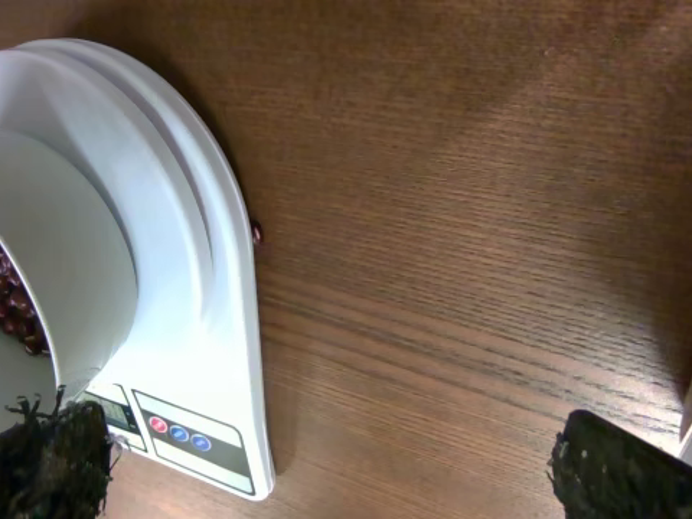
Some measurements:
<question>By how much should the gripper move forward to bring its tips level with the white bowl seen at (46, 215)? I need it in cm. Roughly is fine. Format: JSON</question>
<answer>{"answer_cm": 6}</answer>
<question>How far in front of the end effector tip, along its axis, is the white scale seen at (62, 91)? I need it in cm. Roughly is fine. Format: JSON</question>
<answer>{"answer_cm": 10}</answer>
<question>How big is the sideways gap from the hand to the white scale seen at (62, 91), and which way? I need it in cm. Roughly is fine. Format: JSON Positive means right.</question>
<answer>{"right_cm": -10}</answer>
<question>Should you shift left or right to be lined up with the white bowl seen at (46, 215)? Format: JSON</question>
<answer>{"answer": "left"}</answer>
